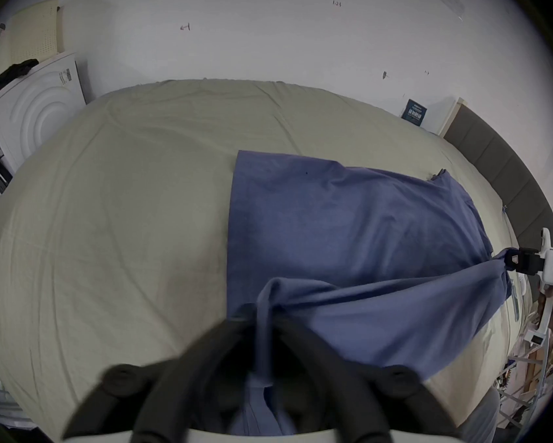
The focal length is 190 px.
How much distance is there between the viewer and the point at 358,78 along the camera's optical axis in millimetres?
700

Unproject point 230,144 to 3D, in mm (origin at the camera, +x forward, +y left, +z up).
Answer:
(274, 72, 123)

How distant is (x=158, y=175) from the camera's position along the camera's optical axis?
0.213 metres

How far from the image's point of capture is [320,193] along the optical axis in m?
0.220

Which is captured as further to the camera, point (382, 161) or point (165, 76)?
point (165, 76)

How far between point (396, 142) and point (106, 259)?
26.19 inches

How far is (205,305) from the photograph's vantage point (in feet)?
0.458

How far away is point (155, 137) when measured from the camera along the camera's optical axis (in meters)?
0.265

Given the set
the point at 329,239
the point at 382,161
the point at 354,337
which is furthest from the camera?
the point at 382,161

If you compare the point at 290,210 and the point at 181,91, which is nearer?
the point at 290,210

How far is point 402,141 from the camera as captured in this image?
0.467 m

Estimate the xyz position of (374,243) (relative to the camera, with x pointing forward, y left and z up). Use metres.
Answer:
(0.196, -0.113, -0.025)

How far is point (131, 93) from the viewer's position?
1.465 feet

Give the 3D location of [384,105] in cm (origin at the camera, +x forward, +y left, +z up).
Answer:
(80.7, -61.8, 64.5)

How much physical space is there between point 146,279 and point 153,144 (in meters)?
0.233

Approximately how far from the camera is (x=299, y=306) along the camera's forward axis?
13.9 cm

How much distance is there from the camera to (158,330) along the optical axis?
0.117 metres

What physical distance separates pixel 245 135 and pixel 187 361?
31.9cm

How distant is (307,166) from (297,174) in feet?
0.080

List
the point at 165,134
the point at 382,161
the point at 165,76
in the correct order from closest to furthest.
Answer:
1. the point at 165,134
2. the point at 382,161
3. the point at 165,76

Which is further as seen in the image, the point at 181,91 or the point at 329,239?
the point at 181,91

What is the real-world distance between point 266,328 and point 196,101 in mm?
520

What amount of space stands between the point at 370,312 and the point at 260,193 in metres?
0.166
